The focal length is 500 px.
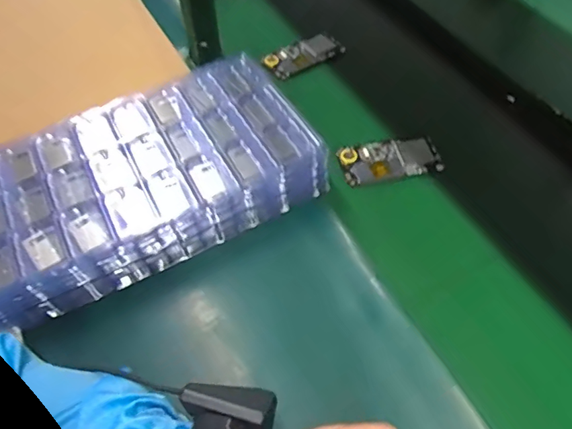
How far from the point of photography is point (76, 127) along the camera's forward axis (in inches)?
23.60

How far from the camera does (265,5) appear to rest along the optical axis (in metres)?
0.897

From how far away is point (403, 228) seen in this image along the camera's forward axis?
24.02 inches

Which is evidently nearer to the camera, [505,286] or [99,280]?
[99,280]

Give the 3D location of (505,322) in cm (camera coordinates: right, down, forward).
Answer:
(26.5, 13.0, 60.8)

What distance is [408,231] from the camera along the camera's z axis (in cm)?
61.1

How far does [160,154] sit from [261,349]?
261 mm

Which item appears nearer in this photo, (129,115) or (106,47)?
(129,115)

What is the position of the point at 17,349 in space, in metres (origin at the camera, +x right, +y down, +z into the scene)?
(-0.227, 0.114, 0.417)

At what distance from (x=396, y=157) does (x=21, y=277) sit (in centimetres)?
44.5

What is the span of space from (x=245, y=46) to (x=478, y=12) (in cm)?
42.4

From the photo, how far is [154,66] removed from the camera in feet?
4.213

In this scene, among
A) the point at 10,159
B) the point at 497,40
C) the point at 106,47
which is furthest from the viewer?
the point at 106,47

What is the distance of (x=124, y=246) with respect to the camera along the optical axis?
487 mm

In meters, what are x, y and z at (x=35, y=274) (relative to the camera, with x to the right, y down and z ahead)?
(-0.236, 0.057, 0.466)

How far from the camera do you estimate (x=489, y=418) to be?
615mm

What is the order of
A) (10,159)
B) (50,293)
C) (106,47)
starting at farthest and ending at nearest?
(106,47), (10,159), (50,293)

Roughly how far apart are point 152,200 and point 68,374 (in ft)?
0.613

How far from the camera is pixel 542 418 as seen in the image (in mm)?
592

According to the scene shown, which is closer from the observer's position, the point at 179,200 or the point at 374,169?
the point at 179,200

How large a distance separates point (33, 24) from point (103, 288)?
2.462 ft

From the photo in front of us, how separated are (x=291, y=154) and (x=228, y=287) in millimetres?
176

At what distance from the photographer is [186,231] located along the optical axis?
51.6cm
